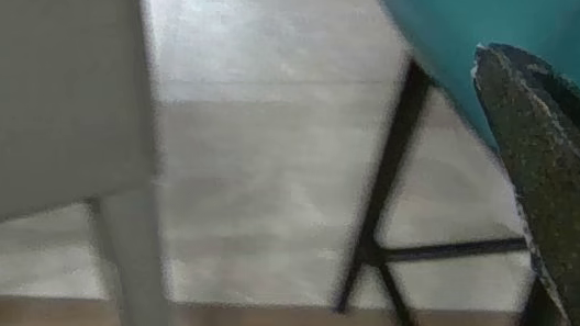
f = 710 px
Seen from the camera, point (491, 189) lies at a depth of 127.6 centimetres.
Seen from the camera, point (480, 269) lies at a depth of 115.3 centimetres.
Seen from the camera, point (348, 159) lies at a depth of 132.1 centimetres.
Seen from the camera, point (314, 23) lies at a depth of 166.5 centimetres.
